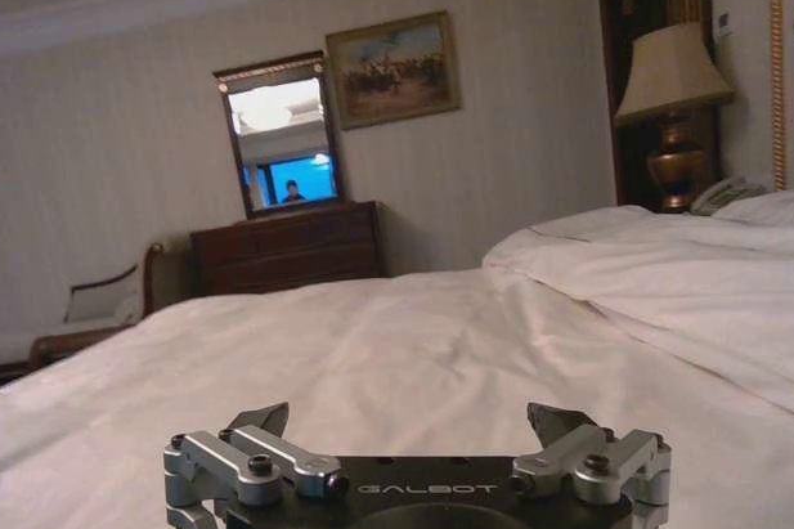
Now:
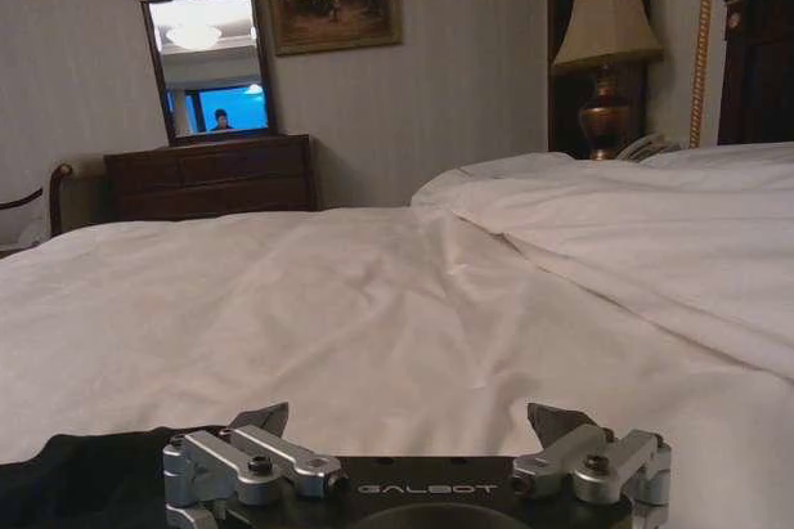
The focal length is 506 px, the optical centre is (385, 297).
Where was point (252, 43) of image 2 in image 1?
[320, 118]
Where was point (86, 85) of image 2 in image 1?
[175, 171]
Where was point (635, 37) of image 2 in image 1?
[701, 83]
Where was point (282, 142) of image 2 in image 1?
[351, 209]
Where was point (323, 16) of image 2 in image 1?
[385, 90]
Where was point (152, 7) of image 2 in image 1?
[231, 97]
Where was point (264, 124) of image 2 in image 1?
[332, 193]
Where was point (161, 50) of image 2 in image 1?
[239, 133]
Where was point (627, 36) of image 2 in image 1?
[693, 83]
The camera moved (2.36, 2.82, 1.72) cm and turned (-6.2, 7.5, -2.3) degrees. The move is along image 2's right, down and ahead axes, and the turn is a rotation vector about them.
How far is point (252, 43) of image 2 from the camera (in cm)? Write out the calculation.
Match in image 1: (320, 118)
Lens distortion: small
Without the rotation = (320, 118) rotated by (6.2, -7.5, 2.3) degrees = (255, 44)
Disparity in x = 255 - 252 = 3 px, too small to triangulate
Depth by eye ≈ 311.4 cm
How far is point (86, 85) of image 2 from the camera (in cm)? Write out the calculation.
Match in image 1: (175, 171)
Lens distortion: small
Without the rotation = (175, 171) rotated by (6.2, -7.5, 2.3) degrees = (90, 89)
Disparity in x = 90 - 86 = 4 px, too small to triangulate
Depth by eye ≈ 313.8 cm
